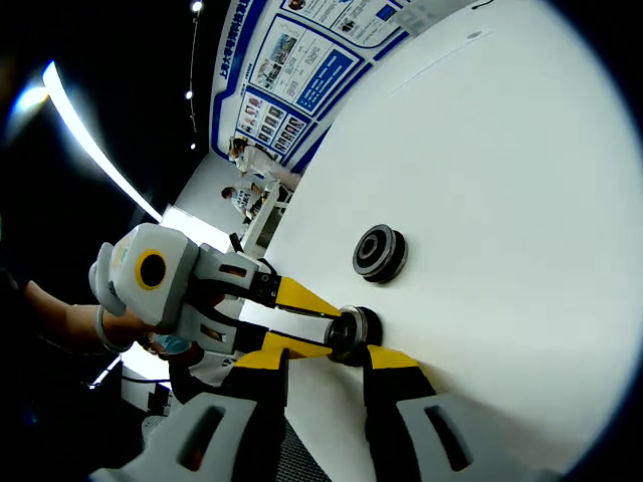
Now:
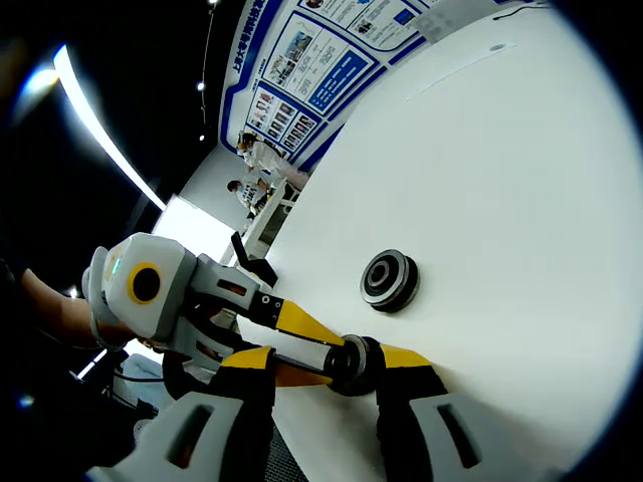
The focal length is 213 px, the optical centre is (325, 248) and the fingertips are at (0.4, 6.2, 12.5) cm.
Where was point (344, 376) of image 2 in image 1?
[343, 346]
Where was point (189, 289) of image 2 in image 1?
[192, 277]
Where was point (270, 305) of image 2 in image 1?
[270, 283]
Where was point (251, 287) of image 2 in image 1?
[251, 268]
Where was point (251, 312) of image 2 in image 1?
[252, 291]
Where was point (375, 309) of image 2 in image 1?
[367, 280]
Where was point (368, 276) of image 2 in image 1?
[359, 250]
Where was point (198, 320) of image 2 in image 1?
[202, 304]
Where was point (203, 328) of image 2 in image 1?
[207, 313]
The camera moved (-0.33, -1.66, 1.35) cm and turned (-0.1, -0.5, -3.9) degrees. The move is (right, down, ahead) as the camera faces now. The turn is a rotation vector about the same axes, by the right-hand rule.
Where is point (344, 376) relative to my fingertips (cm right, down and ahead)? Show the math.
Match in image 1: (343, 346)
Lens distortion: too large to triangulate
Depth by eye ≈ 11.4 cm
Right of the camera ≈ 1.2 cm
Down from the camera ≈ 7.8 cm
From the fingertips = (right, down, depth) − fingertips = (1.2, 7.8, 11.4) − (0.4, 6.2, 12.5) = (0.8, 1.6, -1.1) cm
Between the fingers? maybe
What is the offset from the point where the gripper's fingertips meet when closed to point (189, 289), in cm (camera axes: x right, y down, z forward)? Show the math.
Match in image 1: (192, 277)
Lens distortion: too large to triangulate
Depth by eye ≈ 14.2 cm
Right of the camera ≈ -10.8 cm
Down from the camera ≈ 3.2 cm
From the fingertips = (right, down, depth) − fingertips = (-10.8, 3.2, 14.2) − (0.4, 6.2, 12.5) = (-11.2, -3.0, 1.7) cm
Between the fingers? no
